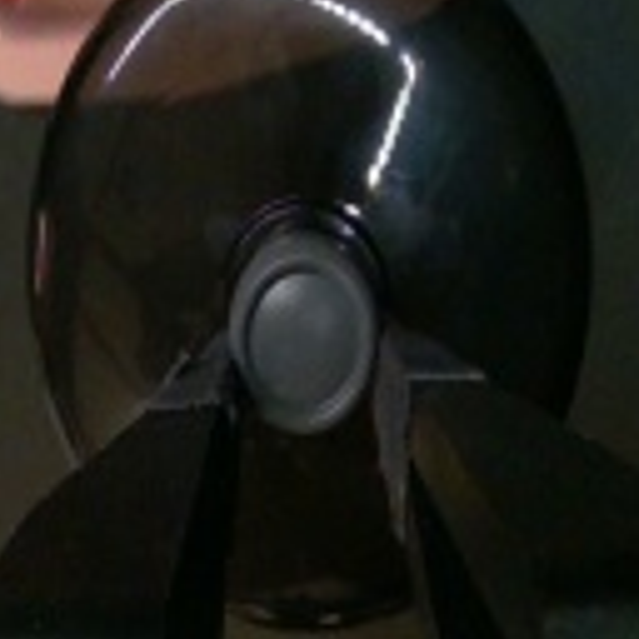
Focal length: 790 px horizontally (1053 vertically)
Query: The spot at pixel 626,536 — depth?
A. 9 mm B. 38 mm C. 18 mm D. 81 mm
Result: D
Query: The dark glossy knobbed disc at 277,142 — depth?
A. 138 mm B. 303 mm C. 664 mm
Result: A
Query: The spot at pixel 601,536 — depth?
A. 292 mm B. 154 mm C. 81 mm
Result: C
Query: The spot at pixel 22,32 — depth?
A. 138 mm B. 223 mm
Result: B
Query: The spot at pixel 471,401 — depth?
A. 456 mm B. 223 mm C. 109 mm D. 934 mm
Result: C
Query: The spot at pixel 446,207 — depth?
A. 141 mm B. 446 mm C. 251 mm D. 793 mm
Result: A
